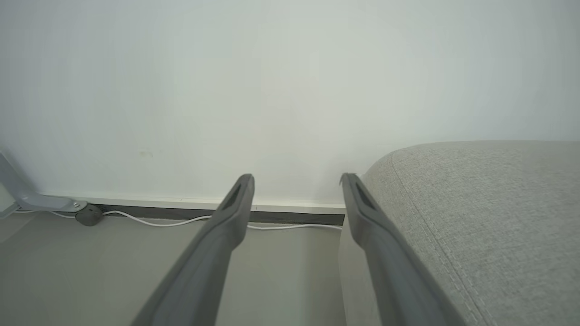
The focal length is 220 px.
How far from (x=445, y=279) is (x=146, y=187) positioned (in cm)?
59.1

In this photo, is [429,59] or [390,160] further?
[429,59]

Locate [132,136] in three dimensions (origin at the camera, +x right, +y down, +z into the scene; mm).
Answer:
(-325, -52, 458)

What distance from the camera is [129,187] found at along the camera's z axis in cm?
53.5

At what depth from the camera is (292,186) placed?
0.505 m

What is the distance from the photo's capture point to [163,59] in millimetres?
372

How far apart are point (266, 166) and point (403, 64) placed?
31.0 cm

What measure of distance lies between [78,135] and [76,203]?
19.2 cm

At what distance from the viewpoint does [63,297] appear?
1.313ft

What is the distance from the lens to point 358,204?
0.092 meters

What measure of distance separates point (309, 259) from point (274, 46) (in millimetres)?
406

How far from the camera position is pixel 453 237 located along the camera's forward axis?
0.156 meters

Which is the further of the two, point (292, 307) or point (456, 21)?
point (292, 307)

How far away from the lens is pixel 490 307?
11.8 centimetres

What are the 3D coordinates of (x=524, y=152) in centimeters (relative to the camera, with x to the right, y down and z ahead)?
(22.9, -0.9, 21.1)

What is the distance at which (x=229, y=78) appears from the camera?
0.382 metres

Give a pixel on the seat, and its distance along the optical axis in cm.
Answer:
(489, 213), 16.0 cm

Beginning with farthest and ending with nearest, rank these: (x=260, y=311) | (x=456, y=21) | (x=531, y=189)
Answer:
(x=260, y=311) → (x=456, y=21) → (x=531, y=189)
